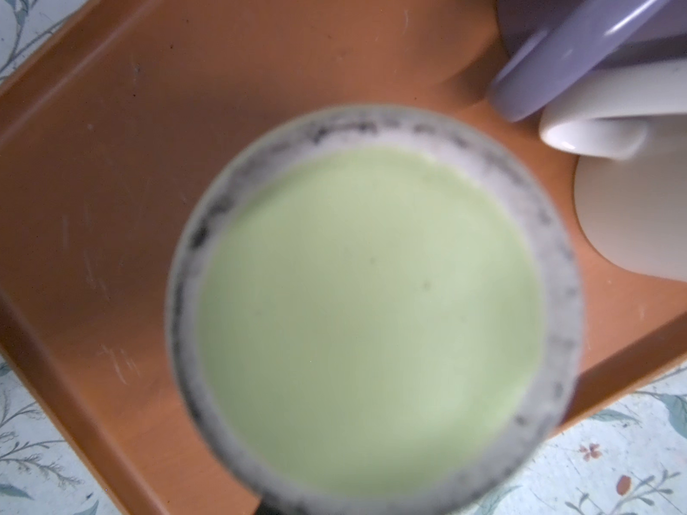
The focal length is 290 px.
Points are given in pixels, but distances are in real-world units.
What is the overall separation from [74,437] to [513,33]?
27.8cm

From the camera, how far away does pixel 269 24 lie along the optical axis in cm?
13.0

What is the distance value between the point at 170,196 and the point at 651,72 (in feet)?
0.598

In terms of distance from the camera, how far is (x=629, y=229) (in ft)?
0.397

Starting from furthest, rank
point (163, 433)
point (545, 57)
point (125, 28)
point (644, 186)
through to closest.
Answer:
point (163, 433)
point (125, 28)
point (644, 186)
point (545, 57)

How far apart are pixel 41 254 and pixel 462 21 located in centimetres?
23.1

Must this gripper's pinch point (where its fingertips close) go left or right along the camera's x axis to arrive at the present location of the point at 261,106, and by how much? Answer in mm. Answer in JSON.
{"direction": "left", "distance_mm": 34}

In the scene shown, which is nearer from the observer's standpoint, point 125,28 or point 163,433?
point 125,28

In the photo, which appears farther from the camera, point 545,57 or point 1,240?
point 1,240

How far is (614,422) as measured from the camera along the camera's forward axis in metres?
0.157

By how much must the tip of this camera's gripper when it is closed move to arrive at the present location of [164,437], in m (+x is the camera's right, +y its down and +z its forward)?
(-0.095, 0.042, 0.062)

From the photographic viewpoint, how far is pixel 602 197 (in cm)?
12.7

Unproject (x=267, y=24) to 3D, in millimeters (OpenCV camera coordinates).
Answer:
(-35, -99, 130)

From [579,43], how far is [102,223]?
0.199m

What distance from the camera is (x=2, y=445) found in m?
0.161

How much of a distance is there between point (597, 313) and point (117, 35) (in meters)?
0.260

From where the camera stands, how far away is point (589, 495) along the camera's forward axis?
0.531 ft

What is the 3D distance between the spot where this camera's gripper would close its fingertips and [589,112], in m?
0.128

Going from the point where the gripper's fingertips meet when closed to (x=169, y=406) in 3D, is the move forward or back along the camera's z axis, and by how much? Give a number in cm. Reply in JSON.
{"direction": "forward", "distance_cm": 5.9}

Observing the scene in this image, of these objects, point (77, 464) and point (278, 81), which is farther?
point (77, 464)

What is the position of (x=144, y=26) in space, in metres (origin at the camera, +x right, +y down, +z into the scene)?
(-0.093, -0.100, 0.131)

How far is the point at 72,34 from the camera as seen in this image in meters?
0.124

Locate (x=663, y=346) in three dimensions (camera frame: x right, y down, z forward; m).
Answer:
(0.152, 0.040, 0.144)

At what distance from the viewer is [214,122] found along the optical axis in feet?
0.444

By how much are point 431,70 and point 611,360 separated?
15.8 centimetres

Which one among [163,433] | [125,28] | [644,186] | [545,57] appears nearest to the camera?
[545,57]

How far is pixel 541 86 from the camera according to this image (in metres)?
0.092
